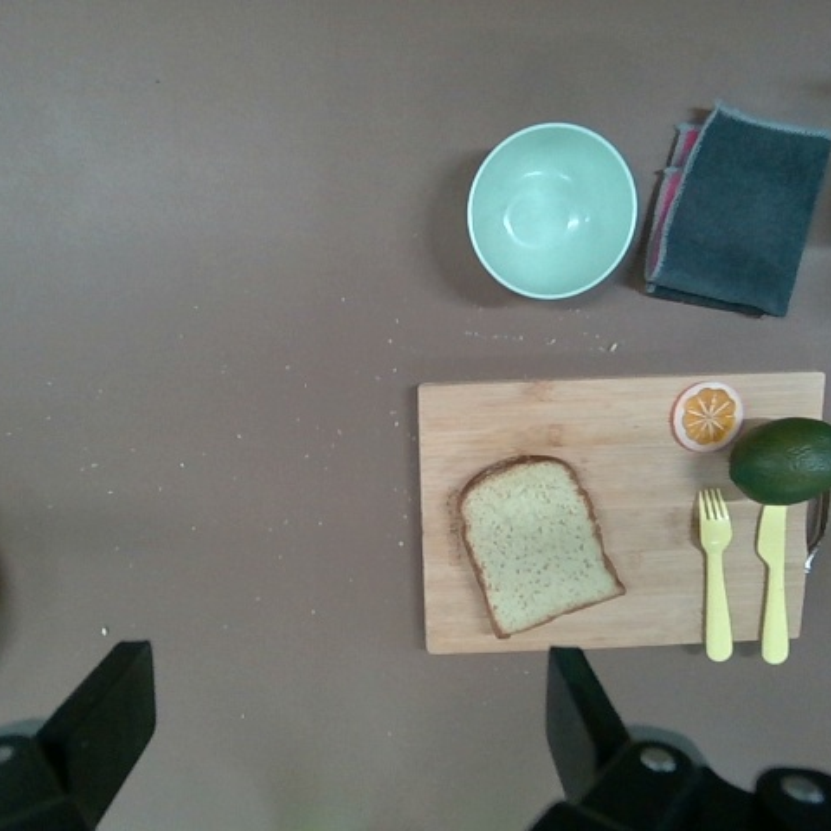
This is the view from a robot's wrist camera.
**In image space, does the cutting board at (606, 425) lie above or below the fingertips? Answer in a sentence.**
In the image, the cutting board at (606, 425) is above the fingertips.

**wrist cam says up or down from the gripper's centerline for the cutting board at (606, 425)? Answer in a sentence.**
I'd say up.

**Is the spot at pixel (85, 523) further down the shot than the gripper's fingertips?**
No.

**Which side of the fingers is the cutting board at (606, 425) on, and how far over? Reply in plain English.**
18.1cm to the right to line up with the cutting board at (606, 425).

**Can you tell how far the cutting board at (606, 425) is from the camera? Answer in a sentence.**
The cutting board at (606, 425) sits about 54.1cm away.

